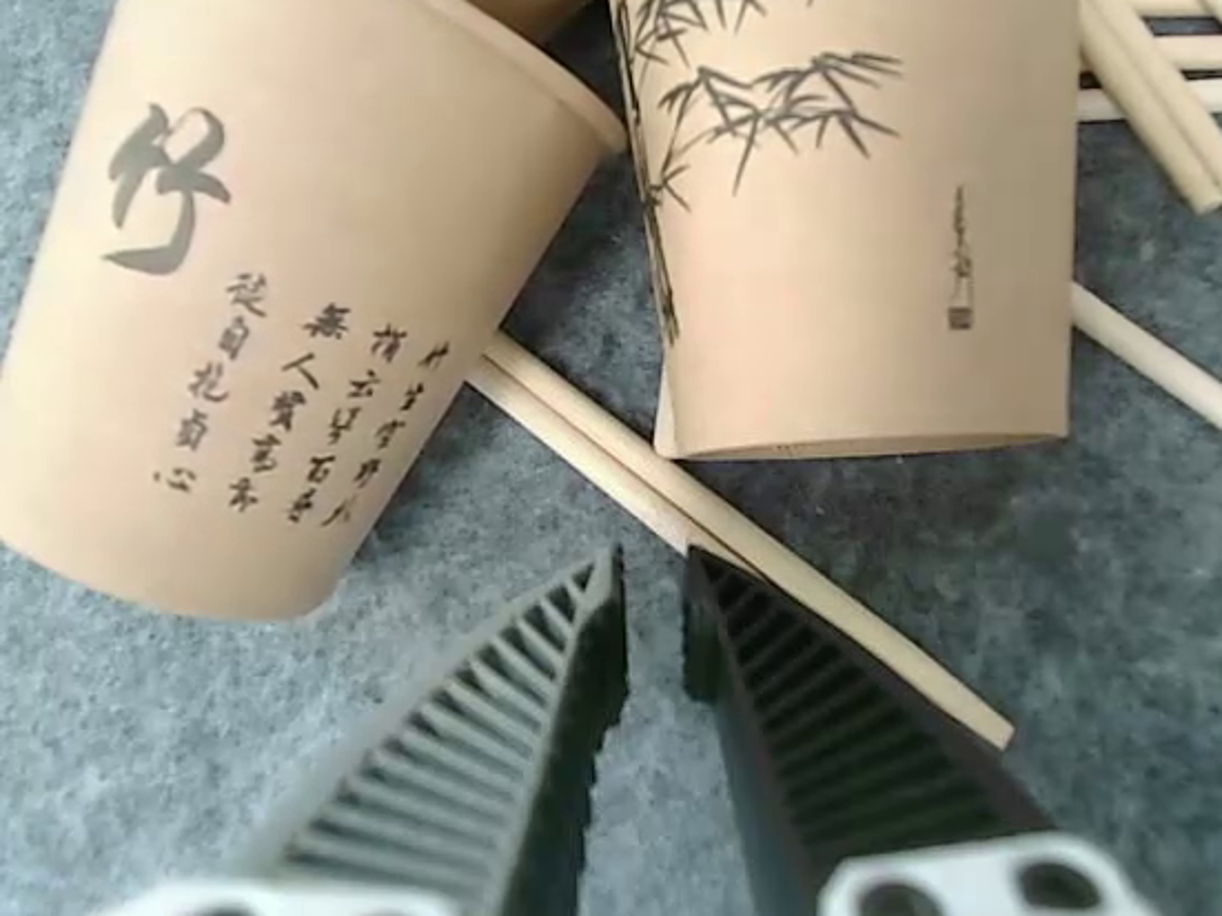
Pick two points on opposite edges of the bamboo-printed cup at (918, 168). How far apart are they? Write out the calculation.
Actual size ≈ 5.7 cm
Edge pixels: (637, 168), (1074, 168)
Apparent size = 1074 − 637 = 437 px
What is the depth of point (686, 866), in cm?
15.2
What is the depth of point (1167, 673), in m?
0.149
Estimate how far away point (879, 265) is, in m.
0.115
